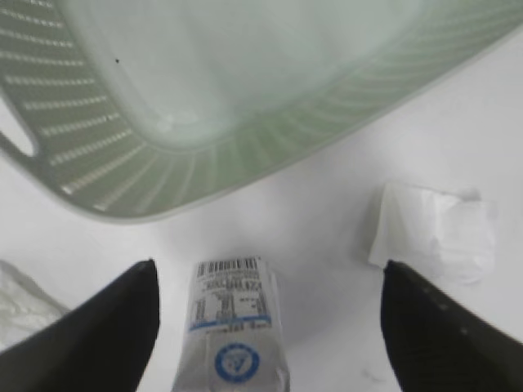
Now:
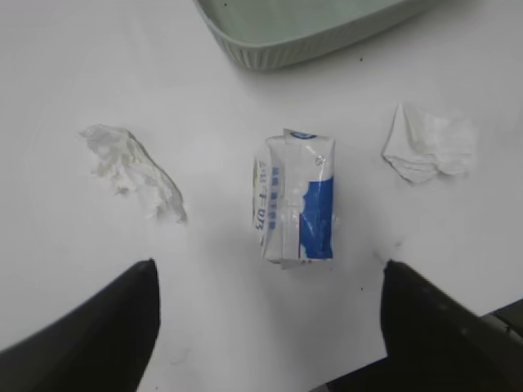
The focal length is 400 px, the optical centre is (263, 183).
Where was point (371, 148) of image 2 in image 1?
[351, 242]
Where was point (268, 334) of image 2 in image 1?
out of view
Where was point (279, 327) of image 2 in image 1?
out of view
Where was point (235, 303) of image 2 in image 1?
out of view
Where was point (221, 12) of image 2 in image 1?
[117, 76]
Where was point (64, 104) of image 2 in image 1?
out of view
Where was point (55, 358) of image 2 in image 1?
on the gripper
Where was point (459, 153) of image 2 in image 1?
[470, 251]
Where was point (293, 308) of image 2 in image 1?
out of view
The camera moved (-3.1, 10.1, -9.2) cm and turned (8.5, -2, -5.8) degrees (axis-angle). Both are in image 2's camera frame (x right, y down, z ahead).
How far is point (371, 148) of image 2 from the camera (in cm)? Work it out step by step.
Same point in image 1: (351, 242)
Lens distortion: small
Without the rotation = (351, 242) rotated by (-8.5, 2, 5.8) degrees = (359, 315)
Shift in y = 315 - 148 = 167 px
Pixels from centre = 315 - 183 = 132 px
Depth = (focal length × move down - pixels from centre × move ahead) / shift = (400 × 10.1 - 132 × (-9.2)) / 167 = (4040 - (-1214.4)) / 167 = 5254.4 / 167 = 31.5 cm
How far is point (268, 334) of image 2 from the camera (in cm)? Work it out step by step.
Same point in image 1: out of view, so can't triangulate
Depth ≈ 31.2 cm
